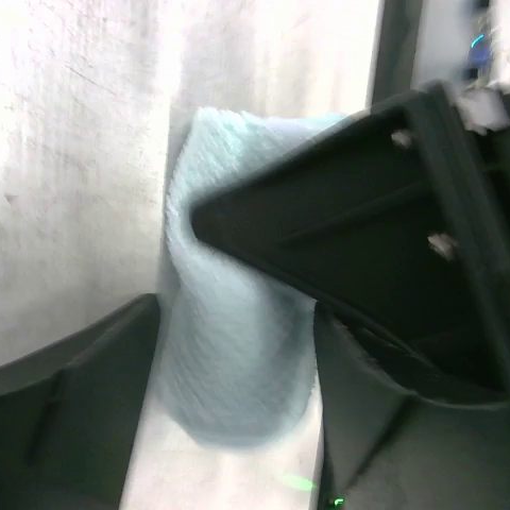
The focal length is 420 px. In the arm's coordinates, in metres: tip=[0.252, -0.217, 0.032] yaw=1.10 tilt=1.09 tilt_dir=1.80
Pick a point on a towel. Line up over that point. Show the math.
Towel: at (235, 379)
Going straight down, the gripper lands at: (232, 307)
Gap right in the image: about -0.003 m
Gap up in the image: about -0.026 m
Image right, in the arm's axes = (cos(yaw), sin(yaw)) = (cos(1.10), sin(1.10)) = (0.454, 0.891)
Image up, in the arm's axes = (-sin(yaw), cos(yaw)) = (-0.891, 0.454)
Move = gap right * image right + gap up * image up = -0.003 * (0.454, 0.891) + (-0.026) * (-0.891, 0.454) = (0.022, -0.014) m
New position = tip + move = (0.252, -0.217) + (0.022, -0.014) = (0.274, -0.231) m
Distance to move = sqrt(0.022^2 + (-0.014)^2) = 0.026 m
Already lined up (within 0.02 m)? 0.026 >= 0.02, so no
